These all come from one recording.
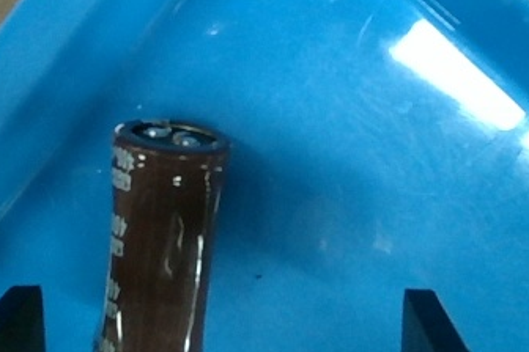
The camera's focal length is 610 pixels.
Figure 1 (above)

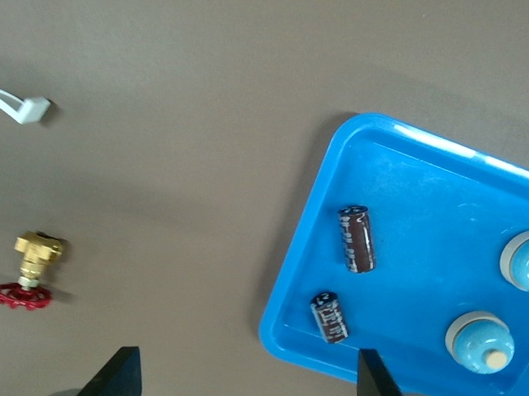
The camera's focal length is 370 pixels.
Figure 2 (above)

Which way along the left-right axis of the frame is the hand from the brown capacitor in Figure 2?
left
